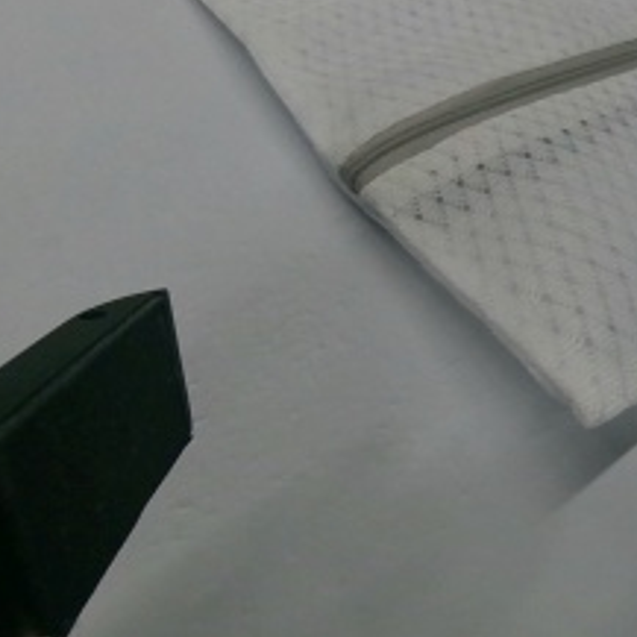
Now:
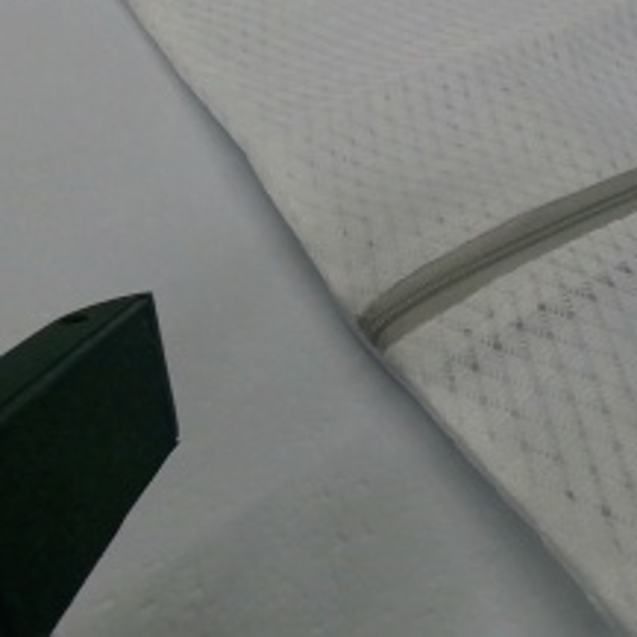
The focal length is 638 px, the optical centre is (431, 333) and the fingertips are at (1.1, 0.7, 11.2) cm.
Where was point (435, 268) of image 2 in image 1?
[407, 123]
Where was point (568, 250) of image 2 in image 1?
[529, 109]
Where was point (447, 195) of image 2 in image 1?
[423, 69]
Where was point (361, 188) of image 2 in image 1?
[346, 69]
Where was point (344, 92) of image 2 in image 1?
out of view
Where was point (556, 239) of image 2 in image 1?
[519, 100]
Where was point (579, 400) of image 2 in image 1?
[529, 218]
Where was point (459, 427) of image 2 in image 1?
[422, 247]
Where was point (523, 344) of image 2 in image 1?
[484, 180]
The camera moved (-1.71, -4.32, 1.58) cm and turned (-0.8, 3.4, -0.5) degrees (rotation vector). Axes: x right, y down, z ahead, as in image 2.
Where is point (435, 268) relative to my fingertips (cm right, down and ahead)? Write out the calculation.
In image 1: (407, 123)
Lens distortion: small
Without the rotation = (407, 123) rotated by (0.8, -3.4, 0.5) degrees = (371, 112)
Parallax in y = 112 - 268 = -156 px
Pixels from centre = 112 - 333 = -221 px
Depth = (focal length * move down - pixels from centre * move ahead) / parallax = (638 * (-4.32) - (-221) * 1.58) / (-156) = (-2756.16 - (-349.18)) / (-156) = -2406.98 / (-156) = 15.4 cm
Right of the camera = (x - centre x) * depth / focal length = (435 - 431) * 15.4 / 638 = 0.1 cm
Down from the camera = (y - centre y) * depth / focal length = (268 - 333) * 15.4 / 638 = -1.6 cm
From the fingertips = (right, down, depth) - fingertips = (0.1, -1.6, 15.4) - (1.1, 0.7, 11.2) = (-1.0, -2.3, 4.2) cm
Would the fingertips close on that exact spot? no
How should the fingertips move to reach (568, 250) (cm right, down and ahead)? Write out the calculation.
In image 1: (529, 109)
Lens distortion: small
Without the rotation = (529, 109) rotated by (0.8, -3.4, 0.5) degrees = (493, 101)
Parallax in y = 101 - 250 = -149 px
Pixels from centre = 101 - 333 = -232 px
Depth = (focal length * move down - pixels from centre * move ahead) / parallax = (638 * (-4.32) - (-232) * 1.58) / (-149) = (-2756.16 - (-366.56)) / (-149) = -2389.6 / (-149) = 16.0 cm
Right of the camera = (x - centre x) * depth / focal length = (568 - 431) * 16.0 / 638 = 3.4 cm
Down from the camera = (y - centre y) * depth / focal length = (250 - 333) * 16.0 / 638 = -2.1 cm
From the fingertips = (right, down, depth) - fingertips = (3.4, -2.1, 16.0) - (1.1, 0.7, 11.2) = (2.3, -2.8, 4.8) cm
Would the fingertips close on that exact spot? no
